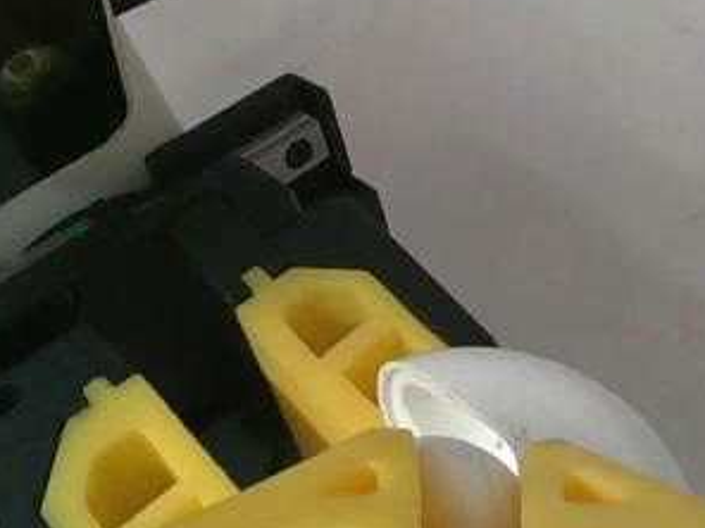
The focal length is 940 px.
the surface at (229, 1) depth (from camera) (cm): 55.4
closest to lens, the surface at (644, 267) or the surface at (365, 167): surface at (644, 267)
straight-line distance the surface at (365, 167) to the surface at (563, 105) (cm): 9.0
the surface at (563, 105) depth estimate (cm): 36.9
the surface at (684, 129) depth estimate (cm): 33.1
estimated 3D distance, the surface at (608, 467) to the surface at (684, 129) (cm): 27.6
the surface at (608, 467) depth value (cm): 8.3
